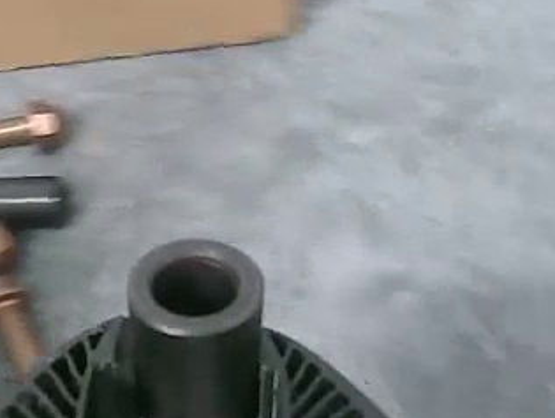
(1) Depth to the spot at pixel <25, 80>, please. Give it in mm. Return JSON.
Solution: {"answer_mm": 323}
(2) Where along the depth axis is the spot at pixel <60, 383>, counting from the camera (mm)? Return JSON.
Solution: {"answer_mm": 111}
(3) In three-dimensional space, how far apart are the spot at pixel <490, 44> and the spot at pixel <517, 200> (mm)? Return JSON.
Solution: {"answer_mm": 72}
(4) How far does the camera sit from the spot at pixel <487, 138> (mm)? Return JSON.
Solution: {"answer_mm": 292}
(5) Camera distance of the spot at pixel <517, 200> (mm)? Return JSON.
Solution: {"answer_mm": 277}
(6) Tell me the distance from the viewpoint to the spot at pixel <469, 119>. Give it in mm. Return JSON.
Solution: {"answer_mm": 297}
